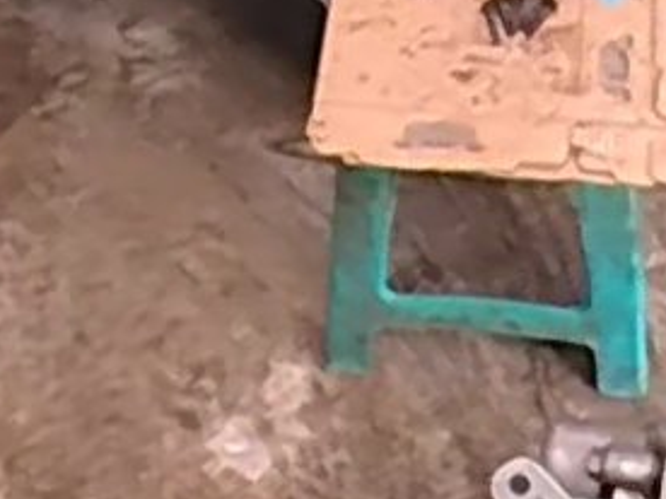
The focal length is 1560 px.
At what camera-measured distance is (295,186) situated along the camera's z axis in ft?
5.465

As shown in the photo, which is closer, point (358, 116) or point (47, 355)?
point (358, 116)

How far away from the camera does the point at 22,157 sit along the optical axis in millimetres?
1674

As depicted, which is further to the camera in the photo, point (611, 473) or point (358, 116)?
point (358, 116)

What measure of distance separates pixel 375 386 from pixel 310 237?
0.632 feet

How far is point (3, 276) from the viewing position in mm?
1597

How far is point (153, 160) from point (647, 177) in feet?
2.353

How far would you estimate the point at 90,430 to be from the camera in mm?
1522

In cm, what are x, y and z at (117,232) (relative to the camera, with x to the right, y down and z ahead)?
(-22.2, -1.8, 164.1)

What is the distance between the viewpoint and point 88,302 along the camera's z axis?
159.8 centimetres

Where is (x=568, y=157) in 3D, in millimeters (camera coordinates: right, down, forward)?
(174, -68, 1143)

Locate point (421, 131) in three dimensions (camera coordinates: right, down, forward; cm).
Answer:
(6.5, -8.7, 114.9)

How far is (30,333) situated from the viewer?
1.576 meters

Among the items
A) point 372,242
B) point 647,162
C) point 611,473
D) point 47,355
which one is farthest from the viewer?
point 47,355

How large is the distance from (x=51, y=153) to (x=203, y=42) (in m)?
0.222

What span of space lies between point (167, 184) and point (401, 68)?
0.563 m

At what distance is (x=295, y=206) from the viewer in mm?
1662

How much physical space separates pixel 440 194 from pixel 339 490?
1.203 ft

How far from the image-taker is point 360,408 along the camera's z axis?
5.091 feet

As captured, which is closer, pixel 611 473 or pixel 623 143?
pixel 611 473

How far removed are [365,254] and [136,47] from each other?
491 mm

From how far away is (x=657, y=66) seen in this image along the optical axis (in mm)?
1167

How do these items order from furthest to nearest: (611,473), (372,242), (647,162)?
(372,242) → (647,162) → (611,473)
